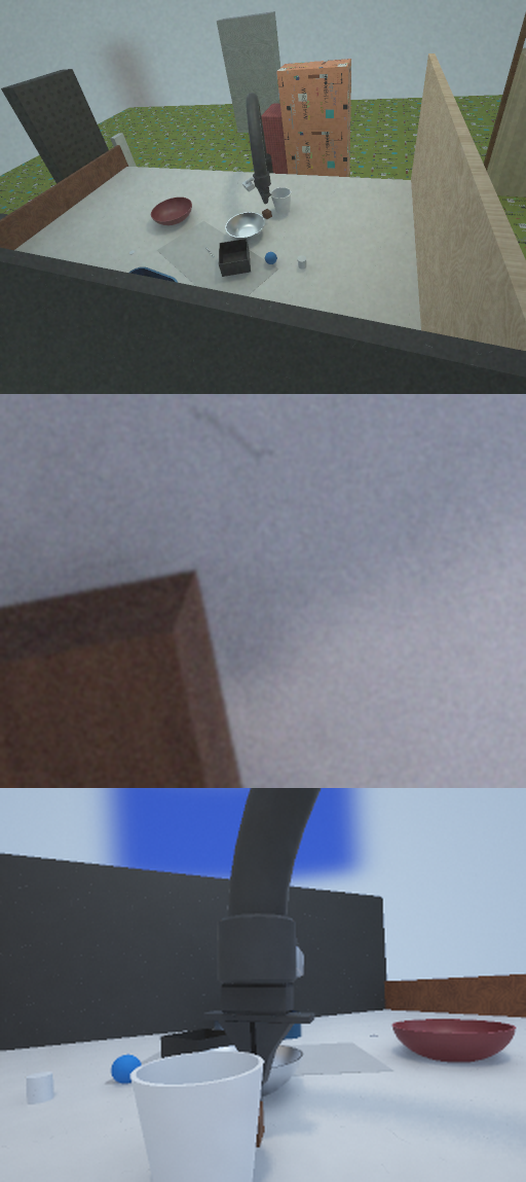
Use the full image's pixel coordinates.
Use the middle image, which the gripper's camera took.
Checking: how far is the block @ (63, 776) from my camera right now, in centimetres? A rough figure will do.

approximately 13 centimetres

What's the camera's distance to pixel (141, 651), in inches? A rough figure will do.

approximately 5 inches

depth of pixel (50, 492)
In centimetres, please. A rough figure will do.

approximately 15 centimetres

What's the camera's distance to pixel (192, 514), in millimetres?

approximately 149 millimetres

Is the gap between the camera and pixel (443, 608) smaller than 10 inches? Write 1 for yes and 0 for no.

1

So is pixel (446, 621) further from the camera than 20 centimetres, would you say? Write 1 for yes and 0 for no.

0

